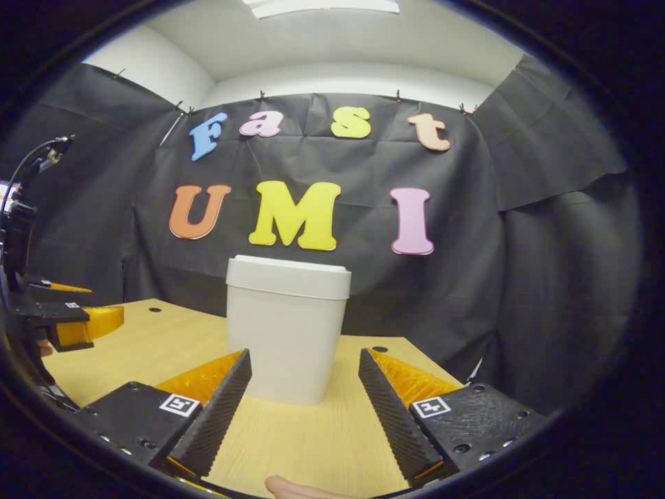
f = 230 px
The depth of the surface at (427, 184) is 82.8 cm.
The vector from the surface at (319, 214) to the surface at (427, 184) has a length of 47.3 cm.
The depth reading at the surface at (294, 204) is 86.9 cm.
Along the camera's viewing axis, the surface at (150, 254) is 81.6 cm out.
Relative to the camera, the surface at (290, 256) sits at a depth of 84.9 cm.
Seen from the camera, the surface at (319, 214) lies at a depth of 85.7 cm.
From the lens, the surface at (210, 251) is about 83.4 cm away.
